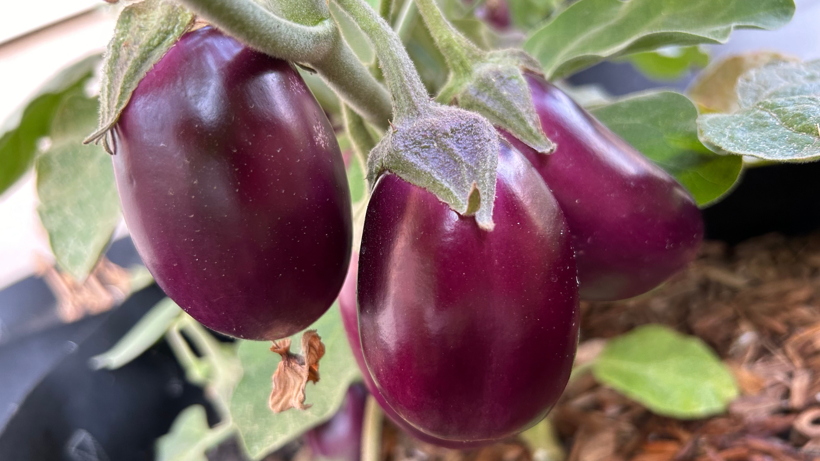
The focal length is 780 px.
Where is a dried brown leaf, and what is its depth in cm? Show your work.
Position in the image: (295, 372)
Edge pixels: (279, 412), (311, 330)
Size in the image = sqrt((311 - 279)**2 + (412 - 330)**2) = 88 px
True size ~ 2.9 cm
Depth = focal length * true size / size in the image = 780 * 2.9 / 88 = 25.7 cm
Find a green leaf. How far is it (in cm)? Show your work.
Position in the image: (76, 188)
Edge pixels: (71, 94), (81, 279)
Size in the image = sqrt((81 - 71)**2 + (279 - 94)**2) = 185 px
True size ~ 7.9 cm
Depth = focal length * true size / size in the image = 780 * 7.9 / 185 = 33.3 cm
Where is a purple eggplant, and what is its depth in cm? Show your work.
Position in the image: (235, 187)
Edge pixels: (184, 37), (285, 335)
Size in the image = sqrt((285 - 184)**2 + (335 - 37)**2) = 315 px
True size ~ 9.0 cm
Depth = focal length * true size / size in the image = 780 * 9.0 / 315 = 22.3 cm
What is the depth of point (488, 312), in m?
0.22
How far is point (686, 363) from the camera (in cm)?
41.5
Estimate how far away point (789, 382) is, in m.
0.41
